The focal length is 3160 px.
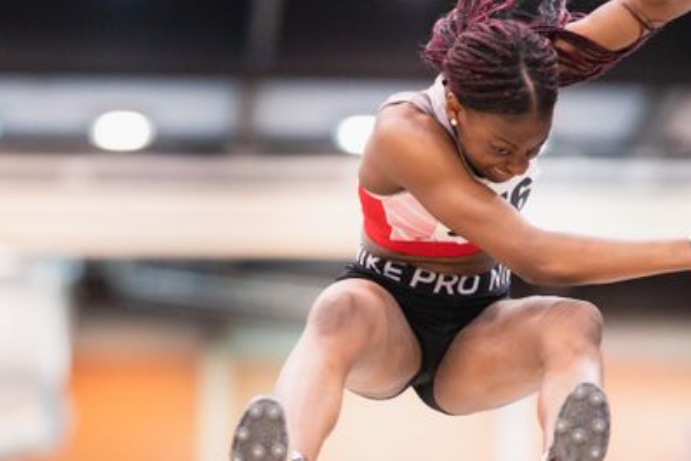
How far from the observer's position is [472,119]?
517 cm

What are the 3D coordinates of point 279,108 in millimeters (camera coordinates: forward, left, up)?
(14127, 295, 544)

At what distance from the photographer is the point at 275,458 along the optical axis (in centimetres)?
505

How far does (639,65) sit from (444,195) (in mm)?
8041

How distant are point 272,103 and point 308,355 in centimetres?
858

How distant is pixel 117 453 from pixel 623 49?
12080 mm

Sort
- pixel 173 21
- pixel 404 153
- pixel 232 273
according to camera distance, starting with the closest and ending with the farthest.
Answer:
pixel 404 153 < pixel 173 21 < pixel 232 273

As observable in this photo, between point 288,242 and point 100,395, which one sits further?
point 100,395

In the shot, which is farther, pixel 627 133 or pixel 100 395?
pixel 100 395

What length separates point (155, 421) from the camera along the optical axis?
17.6m

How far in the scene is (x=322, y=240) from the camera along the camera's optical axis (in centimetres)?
1474

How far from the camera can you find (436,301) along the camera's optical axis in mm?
5926

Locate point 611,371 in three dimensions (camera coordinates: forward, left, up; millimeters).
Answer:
(17962, -1513, -801)

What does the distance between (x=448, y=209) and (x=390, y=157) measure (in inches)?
6.5

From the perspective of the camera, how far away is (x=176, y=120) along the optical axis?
14.3m

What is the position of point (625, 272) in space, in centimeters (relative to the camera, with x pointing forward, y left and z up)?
(521, -46, -7)

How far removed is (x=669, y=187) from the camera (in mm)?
14779

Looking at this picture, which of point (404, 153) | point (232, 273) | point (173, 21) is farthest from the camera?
point (232, 273)

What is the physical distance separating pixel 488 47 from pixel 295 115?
360 inches

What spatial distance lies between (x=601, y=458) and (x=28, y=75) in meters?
8.05

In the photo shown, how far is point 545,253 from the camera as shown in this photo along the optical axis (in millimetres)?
5187

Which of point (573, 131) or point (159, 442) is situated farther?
point (159, 442)

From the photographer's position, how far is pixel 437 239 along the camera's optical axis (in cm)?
580
